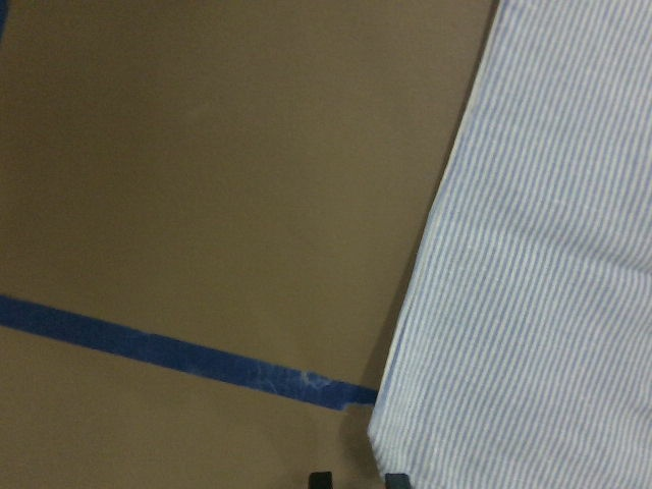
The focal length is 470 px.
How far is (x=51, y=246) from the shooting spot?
147mm

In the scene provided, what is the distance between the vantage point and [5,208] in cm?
14.5

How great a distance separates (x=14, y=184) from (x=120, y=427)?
8.3 cm

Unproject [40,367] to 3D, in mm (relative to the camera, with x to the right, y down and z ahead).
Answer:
(-91, 38, 150)

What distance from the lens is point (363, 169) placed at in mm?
151

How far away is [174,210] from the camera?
0.488ft

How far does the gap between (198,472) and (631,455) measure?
14.7 cm

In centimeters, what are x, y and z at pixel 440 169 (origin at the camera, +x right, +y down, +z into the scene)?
(3.7, -2.5, 15.3)

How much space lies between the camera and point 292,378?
0.513 ft

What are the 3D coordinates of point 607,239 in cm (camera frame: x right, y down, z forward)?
(9.2, -0.2, 15.4)

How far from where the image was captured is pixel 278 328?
154mm

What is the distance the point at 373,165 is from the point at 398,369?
0.065m

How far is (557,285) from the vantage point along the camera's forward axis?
0.516 ft

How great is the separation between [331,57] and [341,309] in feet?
0.262

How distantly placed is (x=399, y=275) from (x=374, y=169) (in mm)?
35

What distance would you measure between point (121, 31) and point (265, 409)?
4.99 inches

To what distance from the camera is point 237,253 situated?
15.1cm

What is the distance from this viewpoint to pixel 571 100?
0.152 m
